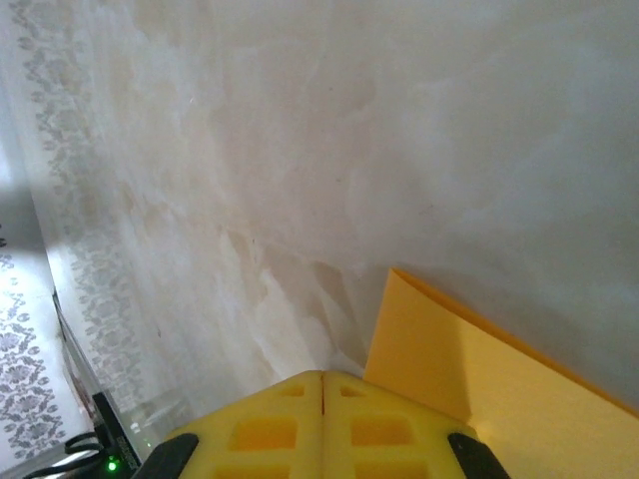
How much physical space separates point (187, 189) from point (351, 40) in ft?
0.270

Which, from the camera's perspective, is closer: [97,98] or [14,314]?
[97,98]

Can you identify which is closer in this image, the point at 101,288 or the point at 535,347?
the point at 535,347

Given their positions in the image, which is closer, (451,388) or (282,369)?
(451,388)

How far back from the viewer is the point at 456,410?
0.069 m

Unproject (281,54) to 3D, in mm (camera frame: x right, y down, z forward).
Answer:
(-8, -38, 79)

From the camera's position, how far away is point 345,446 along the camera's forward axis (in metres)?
0.060

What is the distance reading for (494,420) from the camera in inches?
2.49

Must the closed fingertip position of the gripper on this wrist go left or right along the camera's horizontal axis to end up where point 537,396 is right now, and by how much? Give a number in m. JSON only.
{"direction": "right", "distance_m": 0.031}

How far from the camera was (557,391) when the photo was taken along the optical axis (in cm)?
5.4

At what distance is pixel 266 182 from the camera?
0.310ft

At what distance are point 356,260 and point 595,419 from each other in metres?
0.044

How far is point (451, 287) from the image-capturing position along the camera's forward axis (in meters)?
0.063

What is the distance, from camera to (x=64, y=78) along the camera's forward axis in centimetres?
21.2

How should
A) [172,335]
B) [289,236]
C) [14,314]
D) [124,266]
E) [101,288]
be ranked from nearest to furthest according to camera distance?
[289,236], [172,335], [124,266], [101,288], [14,314]

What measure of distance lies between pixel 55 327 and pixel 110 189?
50.9cm

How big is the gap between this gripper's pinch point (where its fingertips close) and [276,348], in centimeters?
2.3

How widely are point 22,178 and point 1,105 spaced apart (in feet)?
0.293

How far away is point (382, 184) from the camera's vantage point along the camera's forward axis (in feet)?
0.224

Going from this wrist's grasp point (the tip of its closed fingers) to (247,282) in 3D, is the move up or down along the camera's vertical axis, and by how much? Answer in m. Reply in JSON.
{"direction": "up", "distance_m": 0.024}

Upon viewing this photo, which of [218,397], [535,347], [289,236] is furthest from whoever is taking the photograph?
[218,397]

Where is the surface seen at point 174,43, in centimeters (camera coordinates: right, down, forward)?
(-4.2, -5.7, 11.1)

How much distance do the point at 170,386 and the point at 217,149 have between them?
154 millimetres

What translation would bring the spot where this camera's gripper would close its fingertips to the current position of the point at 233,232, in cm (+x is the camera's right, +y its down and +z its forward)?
(-2.5, -3.9, 2.0)

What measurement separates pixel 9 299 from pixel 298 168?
0.619 m

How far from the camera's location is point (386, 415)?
2.77 inches

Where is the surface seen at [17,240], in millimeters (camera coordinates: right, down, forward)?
(-399, -4, 512)
